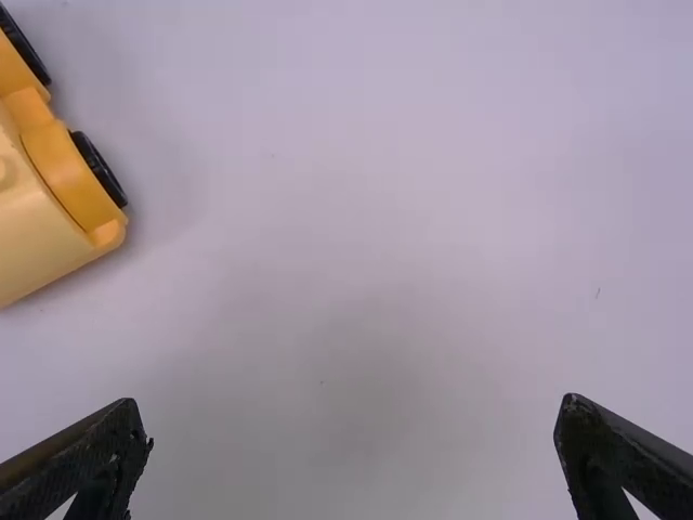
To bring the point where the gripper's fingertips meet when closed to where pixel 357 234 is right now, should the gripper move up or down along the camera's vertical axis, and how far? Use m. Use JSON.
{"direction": "up", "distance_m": 0.047}

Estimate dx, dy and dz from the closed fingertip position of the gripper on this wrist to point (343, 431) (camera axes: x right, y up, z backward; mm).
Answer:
(-2, -29, -67)

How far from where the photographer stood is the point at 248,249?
0.528 ft

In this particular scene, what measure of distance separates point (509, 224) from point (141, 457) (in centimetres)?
16.6

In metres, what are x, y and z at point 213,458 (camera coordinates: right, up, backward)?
(-0.047, -0.068, -0.149)

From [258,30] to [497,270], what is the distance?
14.3 cm

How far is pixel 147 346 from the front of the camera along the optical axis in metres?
0.148

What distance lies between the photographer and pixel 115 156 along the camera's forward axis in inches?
6.00

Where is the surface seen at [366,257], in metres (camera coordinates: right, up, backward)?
(0.008, 0.003, -0.173)

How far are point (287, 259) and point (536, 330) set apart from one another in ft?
0.377

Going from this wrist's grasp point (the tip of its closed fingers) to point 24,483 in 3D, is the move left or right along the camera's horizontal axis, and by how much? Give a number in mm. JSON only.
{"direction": "left", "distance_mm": 48}

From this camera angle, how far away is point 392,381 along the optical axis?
16.9 centimetres

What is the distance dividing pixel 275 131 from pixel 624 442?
0.149 meters

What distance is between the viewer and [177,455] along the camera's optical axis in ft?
0.480

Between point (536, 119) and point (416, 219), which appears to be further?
point (536, 119)

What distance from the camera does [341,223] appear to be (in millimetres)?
172

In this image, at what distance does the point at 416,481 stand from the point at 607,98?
208 mm

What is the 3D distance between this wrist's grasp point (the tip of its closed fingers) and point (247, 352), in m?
0.072

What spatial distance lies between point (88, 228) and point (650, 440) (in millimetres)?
147

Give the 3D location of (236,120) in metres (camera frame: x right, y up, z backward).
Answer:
(-0.043, 0.056, -0.165)

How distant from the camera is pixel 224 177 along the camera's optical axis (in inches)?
6.37

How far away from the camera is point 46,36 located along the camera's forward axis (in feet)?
0.496

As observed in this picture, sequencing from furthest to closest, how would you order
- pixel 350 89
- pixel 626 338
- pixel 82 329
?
pixel 626 338 → pixel 350 89 → pixel 82 329

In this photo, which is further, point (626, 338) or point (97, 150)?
point (626, 338)

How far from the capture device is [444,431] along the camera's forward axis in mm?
173

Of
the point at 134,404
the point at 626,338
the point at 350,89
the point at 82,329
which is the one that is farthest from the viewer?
the point at 626,338
